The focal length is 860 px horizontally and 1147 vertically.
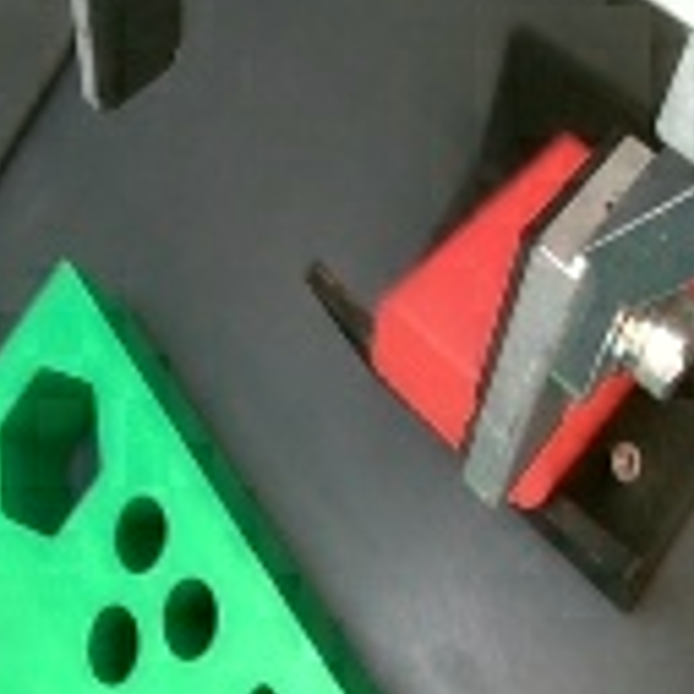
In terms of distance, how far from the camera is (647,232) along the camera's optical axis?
0.345 feet

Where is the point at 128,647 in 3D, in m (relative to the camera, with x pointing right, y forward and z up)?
(-0.086, 0.324, -0.088)

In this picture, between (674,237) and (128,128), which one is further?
(128,128)

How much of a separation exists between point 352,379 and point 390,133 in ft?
0.269

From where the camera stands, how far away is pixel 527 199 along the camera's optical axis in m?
0.296

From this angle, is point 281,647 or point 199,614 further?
point 199,614

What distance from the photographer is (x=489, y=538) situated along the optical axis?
321 mm

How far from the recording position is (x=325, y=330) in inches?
14.15

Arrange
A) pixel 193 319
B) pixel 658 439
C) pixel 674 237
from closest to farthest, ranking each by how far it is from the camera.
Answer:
pixel 674 237 < pixel 658 439 < pixel 193 319

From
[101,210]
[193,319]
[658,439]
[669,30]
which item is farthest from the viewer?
[101,210]

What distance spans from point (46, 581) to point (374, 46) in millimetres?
219

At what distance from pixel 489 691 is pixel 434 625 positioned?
0.084ft

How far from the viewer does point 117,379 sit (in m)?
0.325

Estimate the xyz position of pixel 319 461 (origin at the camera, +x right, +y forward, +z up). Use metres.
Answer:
(-0.012, 0.347, -0.035)

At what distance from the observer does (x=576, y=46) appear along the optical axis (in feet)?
1.169

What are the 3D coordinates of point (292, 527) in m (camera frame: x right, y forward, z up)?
(-0.023, 0.343, -0.055)

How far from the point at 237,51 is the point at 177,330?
4.11 inches

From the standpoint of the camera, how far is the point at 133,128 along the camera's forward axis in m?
0.413

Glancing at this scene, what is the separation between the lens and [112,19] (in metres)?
0.158

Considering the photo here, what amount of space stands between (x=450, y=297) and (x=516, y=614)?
10.0cm

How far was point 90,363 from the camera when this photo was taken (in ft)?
1.085

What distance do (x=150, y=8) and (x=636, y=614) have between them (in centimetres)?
22.7

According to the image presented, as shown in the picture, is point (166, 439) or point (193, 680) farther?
point (166, 439)
